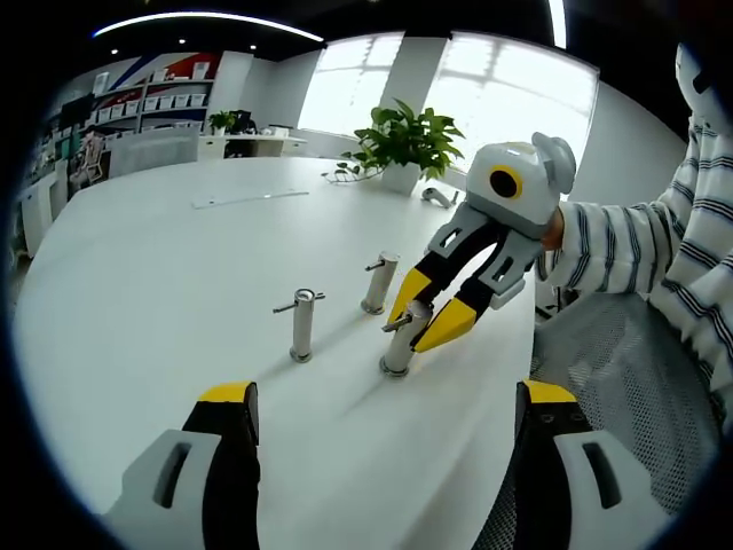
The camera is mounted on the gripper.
nearer item, point x=221, y=116 vs point x=581, y=211	point x=581, y=211
farther from camera (point x=292, y=100 vs point x=321, y=356)	point x=292, y=100
point x=332, y=120 compared to point x=357, y=442, nearer	point x=357, y=442
